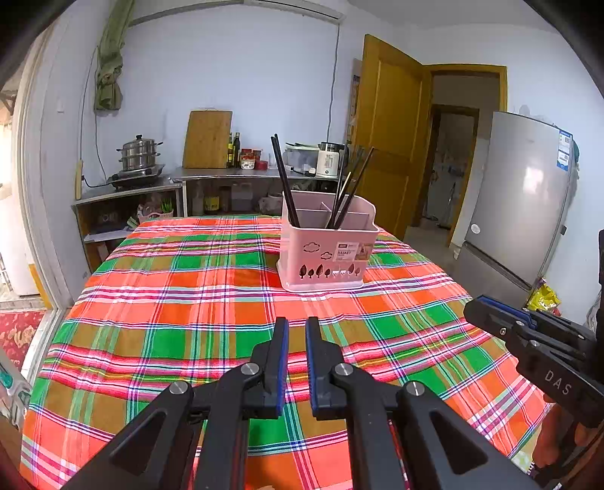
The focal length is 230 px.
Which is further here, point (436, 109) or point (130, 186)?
point (436, 109)

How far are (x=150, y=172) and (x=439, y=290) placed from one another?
141.0 cm

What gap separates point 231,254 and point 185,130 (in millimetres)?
1485

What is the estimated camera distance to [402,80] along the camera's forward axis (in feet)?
4.349

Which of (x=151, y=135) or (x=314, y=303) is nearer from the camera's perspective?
(x=314, y=303)

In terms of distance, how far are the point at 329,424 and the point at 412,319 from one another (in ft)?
0.733

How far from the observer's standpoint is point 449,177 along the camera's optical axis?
3.271 meters

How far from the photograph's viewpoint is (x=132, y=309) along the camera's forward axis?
273 millimetres

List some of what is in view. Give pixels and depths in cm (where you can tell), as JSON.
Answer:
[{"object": "pink utensil basket", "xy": [327, 248], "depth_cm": 35.0}, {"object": "plaid tablecloth", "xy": [188, 301], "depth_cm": 31.2}, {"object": "fridge", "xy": [524, 196]}, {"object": "yellow door", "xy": [389, 132], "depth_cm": 153.9}, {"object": "counter", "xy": [226, 175], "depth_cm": 125.9}]

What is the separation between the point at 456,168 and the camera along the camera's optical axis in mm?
3156

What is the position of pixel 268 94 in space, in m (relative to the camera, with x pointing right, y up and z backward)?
(-0.236, 1.291, -1.413)

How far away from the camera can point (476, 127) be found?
6.209 feet

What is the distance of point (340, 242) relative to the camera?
350 millimetres

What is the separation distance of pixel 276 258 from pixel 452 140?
12.732 ft

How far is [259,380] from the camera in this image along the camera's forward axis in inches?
3.05

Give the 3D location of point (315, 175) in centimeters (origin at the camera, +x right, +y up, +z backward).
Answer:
(10.1, 57.3, -143.7)

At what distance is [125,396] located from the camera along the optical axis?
0.526 feet

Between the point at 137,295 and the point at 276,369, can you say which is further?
the point at 137,295
